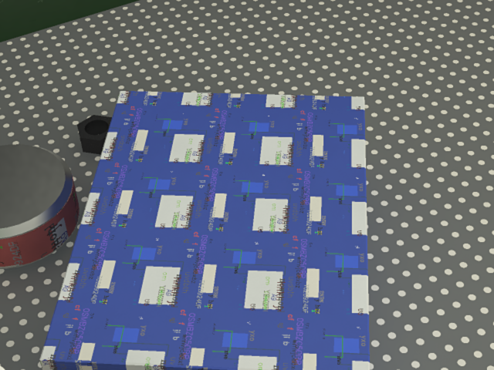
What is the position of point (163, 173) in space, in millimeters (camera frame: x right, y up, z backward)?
(-48, 6, -522)

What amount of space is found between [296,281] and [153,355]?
3.25 inches

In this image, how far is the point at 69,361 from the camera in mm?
430

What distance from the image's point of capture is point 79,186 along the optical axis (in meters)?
0.610

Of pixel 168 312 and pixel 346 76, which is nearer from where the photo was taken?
pixel 168 312

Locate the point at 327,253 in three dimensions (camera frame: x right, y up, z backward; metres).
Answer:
(0.042, -0.036, -0.473)

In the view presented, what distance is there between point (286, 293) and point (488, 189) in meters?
0.204

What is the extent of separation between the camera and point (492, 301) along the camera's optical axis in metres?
0.527

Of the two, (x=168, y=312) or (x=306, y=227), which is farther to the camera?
(x=306, y=227)

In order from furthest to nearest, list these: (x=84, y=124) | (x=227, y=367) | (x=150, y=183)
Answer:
(x=84, y=124), (x=150, y=183), (x=227, y=367)

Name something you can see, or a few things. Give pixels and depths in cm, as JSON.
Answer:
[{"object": "nut", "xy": [93, 133], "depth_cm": 64.6}]

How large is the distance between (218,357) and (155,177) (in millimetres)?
132

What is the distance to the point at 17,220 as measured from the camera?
53.9 cm

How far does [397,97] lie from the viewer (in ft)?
2.193

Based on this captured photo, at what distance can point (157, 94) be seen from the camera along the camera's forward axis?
577 millimetres

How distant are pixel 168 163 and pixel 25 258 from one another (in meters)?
0.108

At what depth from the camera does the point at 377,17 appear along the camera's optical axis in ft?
2.449

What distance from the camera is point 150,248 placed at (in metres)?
0.480
